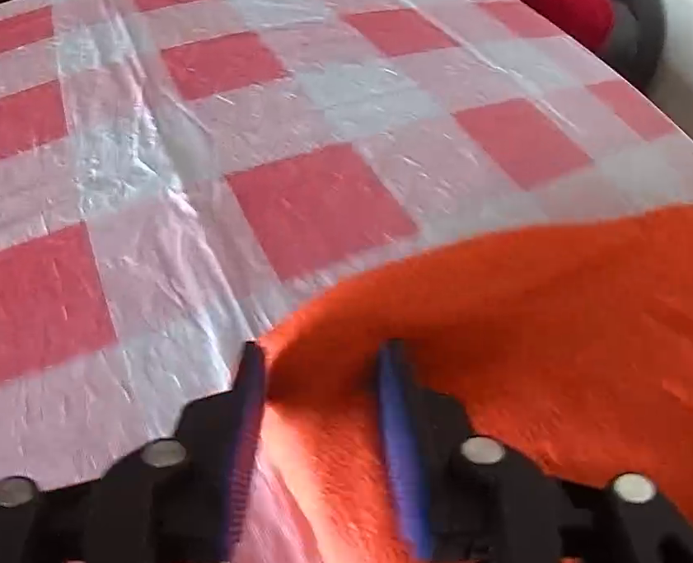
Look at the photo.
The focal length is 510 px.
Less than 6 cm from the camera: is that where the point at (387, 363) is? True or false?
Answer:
False
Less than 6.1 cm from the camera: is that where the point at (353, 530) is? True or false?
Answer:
False
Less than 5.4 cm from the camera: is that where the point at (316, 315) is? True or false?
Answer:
False
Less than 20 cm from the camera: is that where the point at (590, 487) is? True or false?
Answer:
True
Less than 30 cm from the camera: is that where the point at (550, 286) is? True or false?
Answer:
True
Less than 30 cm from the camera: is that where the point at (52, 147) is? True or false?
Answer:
True
